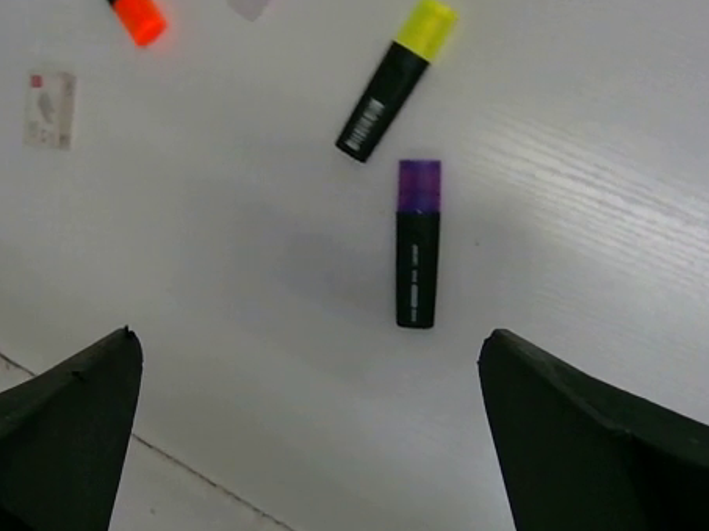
Quick one: the purple highlighter near (x=420, y=198) wider than 4 centimetres? Return a boolean.
Answer:
false
I need the image direction: is the yellow-capped highlighter near (x=420, y=41) up or down from the purple highlighter near (x=420, y=198) in this shot?
Answer:
up
Compared with 4 centimetres, is the yellow-capped highlighter near (x=420, y=41) narrower? Return a boolean.
Answer:
true
